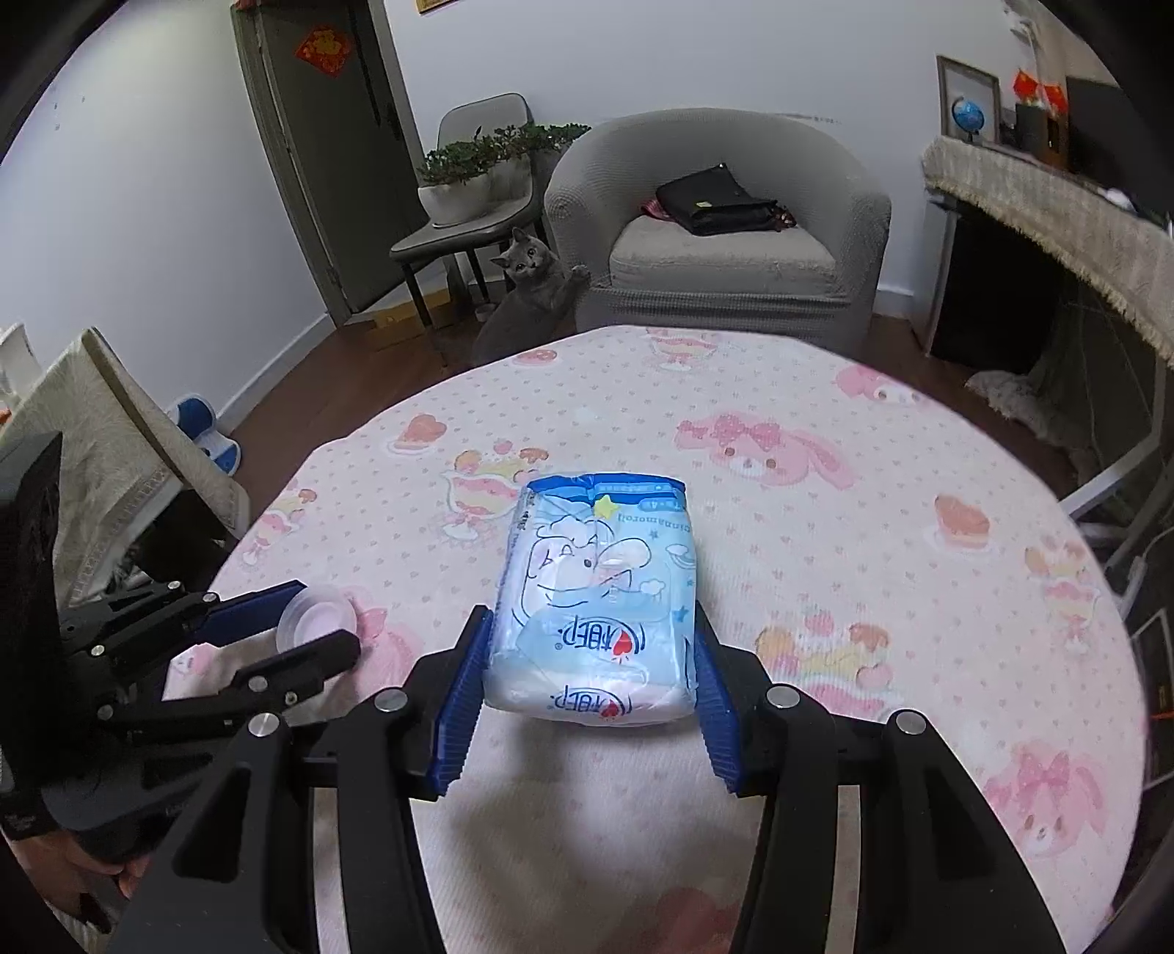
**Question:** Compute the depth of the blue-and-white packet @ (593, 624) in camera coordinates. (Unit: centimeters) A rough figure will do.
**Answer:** ~11cm

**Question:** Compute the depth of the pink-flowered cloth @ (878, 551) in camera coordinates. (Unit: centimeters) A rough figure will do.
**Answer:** ~15cm

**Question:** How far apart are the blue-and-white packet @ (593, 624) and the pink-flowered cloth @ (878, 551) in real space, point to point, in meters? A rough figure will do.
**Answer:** ~0.12m

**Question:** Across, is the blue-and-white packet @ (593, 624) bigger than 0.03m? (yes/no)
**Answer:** yes

